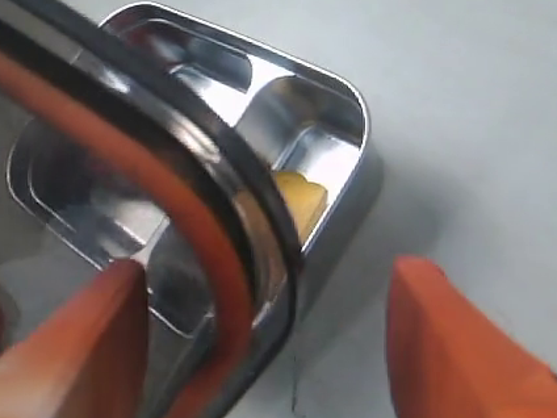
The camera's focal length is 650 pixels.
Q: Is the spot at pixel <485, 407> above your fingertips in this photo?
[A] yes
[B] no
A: B
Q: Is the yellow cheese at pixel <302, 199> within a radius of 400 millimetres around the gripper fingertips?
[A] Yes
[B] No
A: A
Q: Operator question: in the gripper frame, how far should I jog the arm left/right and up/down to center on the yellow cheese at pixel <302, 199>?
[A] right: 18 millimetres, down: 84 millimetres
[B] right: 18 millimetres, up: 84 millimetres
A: A
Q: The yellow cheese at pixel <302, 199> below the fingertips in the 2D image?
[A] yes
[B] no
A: B
